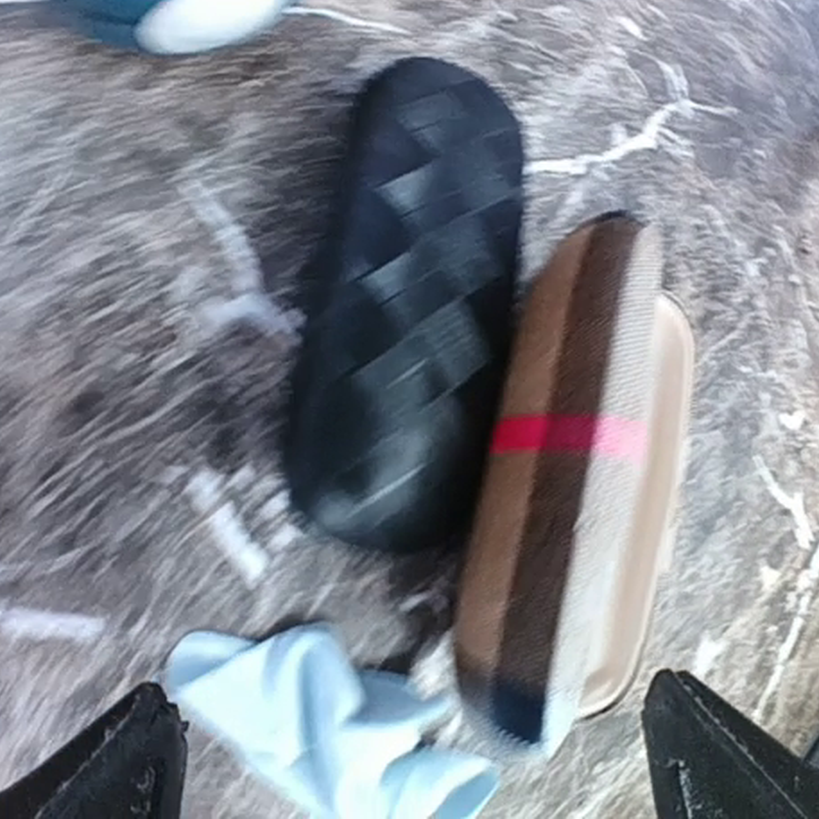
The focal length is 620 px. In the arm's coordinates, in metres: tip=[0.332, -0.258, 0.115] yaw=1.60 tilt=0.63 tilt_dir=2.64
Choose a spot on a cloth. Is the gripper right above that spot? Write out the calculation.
Cloth: at (323, 728)
Going straight down, the gripper lands at: (304, 598)
Offset right in the picture ≈ 0.000 m
Offset up in the picture ≈ -0.036 m
Picture right, in the arm's axes = (cos(yaw), sin(yaw)) = (cos(1.60), sin(1.60)) = (-0.029, 1.000)
Picture up, in the arm's axes = (-sin(yaw), cos(yaw)) = (-1.000, -0.029)
Move = offset right × picture right + offset up × picture up = 0.000 × (-0.029, 1.000) + (-0.036) × (-1.000, -0.029) = (0.036, 0.001) m
New position = tip + move = (0.332, -0.258) + (0.036, 0.001) = (0.368, -0.257) m
Length of the move = √(0.036² + 0.001²) = 0.036 m
Lined up (within 0.02 m)? 0.036 ≥ 0.02, so no
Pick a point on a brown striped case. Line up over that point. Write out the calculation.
Brown striped case: at (570, 434)
Going straight down, the gripper lands at: (304, 598)
Offset right in the picture ≈ 0.054 m
Offset up in the picture ≈ 0.049 m
Picture right, in the arm's axes = (cos(yaw), sin(yaw)) = (cos(1.60), sin(1.60)) = (-0.029, 1.000)
Picture up, in the arm's axes = (-sin(yaw), cos(yaw)) = (-1.000, -0.029)
Move = offset right × picture right + offset up × picture up = 0.054 × (-0.029, 1.000) + 0.049 × (-1.000, -0.029) = (-0.051, 0.053) m
New position = tip + move = (0.332, -0.258) + (-0.051, 0.053) = (0.281, -0.205) m
Length of the move = √((-0.051)² + 0.053²) = 0.074 m
Lined up to begin with (within 0.02 m)? 0.074 ≥ 0.02, so no
